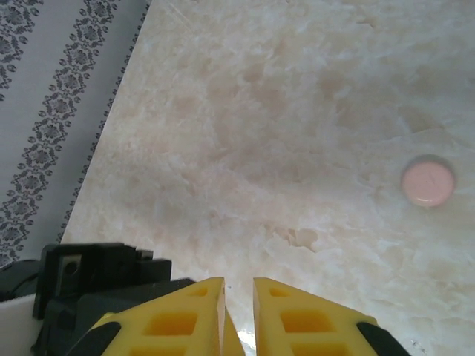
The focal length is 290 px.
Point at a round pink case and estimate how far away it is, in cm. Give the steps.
Location: (427, 183)
Opposite edges: (428, 161), (428, 207)
Size in pixels = 207 - 161 = 46 px
True size ~ 5.0 cm
Distance = focal length * true size / size in pixels = 290 * 5.0 / 46 = 31.5 cm
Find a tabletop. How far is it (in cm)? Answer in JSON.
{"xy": [297, 111], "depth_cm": 42.6}
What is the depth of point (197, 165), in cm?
49.7
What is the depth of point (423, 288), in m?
0.304
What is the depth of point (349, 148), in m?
0.376
